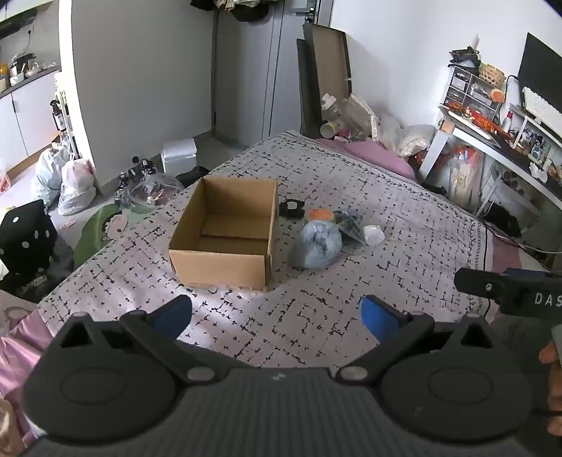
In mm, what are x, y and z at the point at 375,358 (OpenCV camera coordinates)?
(28, 35, 65)

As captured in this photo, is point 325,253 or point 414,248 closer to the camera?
point 325,253

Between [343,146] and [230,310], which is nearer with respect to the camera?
[230,310]

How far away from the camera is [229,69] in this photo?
1.397 m

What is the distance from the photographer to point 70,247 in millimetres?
960

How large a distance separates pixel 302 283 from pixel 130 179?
1180mm

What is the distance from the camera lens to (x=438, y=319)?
1.299ft

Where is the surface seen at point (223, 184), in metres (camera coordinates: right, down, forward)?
(-0.106, -0.100, 0.506)

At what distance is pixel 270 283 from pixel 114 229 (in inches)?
39.57

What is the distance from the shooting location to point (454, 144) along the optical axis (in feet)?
2.909

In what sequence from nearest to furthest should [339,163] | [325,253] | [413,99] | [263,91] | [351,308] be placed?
[351,308]
[325,253]
[339,163]
[413,99]
[263,91]

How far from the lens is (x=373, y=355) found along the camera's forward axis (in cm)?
6.7

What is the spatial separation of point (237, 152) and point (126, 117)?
2.518 ft

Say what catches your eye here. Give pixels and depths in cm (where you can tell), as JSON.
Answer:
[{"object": "cluttered white desk", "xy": [492, 141], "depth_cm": 55.2}, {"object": "pink sheet", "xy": [379, 155], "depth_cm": 81.3}, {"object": "patterned bedspread", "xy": [316, 309], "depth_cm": 40.4}, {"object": "dark blue-grey cloth", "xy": [350, 223], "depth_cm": 50.6}, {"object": "black dotted cushion", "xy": [28, 232]}, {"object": "white ball", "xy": [373, 235], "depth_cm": 50.2}]

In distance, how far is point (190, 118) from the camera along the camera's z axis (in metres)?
1.542

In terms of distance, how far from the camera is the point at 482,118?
2.273 feet

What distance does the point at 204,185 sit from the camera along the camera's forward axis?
50.6 cm

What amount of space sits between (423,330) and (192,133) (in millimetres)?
1820
